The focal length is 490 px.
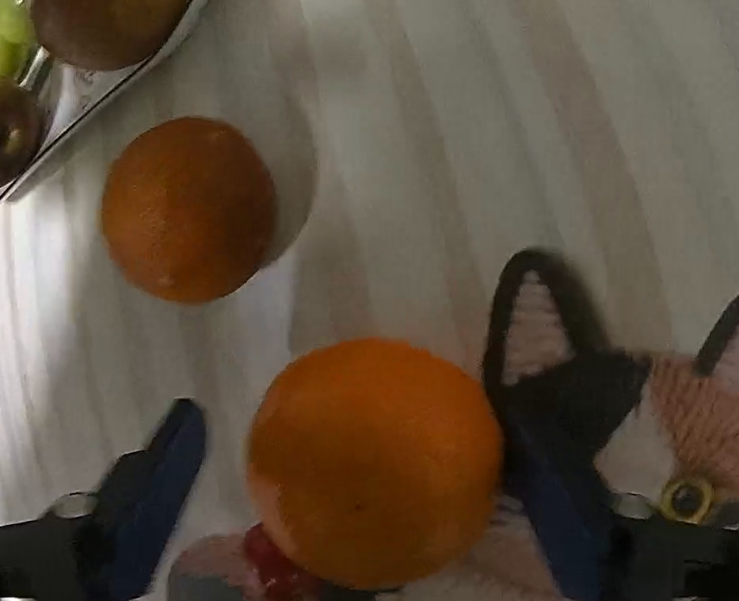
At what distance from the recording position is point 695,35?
0.327ft

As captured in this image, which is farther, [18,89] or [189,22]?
[18,89]

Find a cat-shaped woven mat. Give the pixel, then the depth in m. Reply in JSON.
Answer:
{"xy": [711, 430], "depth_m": 0.103}

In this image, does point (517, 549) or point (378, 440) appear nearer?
point (378, 440)

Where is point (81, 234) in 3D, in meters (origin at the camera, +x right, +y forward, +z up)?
(-0.138, 0.204, 0.031)

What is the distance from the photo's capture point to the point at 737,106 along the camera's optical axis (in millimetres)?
97

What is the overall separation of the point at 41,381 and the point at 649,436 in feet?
0.920

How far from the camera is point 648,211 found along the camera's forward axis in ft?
0.361

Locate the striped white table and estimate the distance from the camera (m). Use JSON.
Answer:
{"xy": [592, 58], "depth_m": 0.113}

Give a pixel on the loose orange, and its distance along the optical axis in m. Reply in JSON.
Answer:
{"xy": [188, 208], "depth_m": 0.110}

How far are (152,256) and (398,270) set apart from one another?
0.222 feet

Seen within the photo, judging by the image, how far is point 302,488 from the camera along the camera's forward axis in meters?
0.100

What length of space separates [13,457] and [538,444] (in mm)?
322

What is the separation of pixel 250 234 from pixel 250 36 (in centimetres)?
9.0

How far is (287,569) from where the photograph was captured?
0.452ft

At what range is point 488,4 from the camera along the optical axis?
0.124 meters

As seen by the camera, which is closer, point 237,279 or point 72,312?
point 237,279

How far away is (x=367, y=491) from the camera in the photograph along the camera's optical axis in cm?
9.4

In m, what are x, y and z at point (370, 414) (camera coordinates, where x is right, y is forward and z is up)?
(0.000, 0.098, -0.023)

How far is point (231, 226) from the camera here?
118 mm
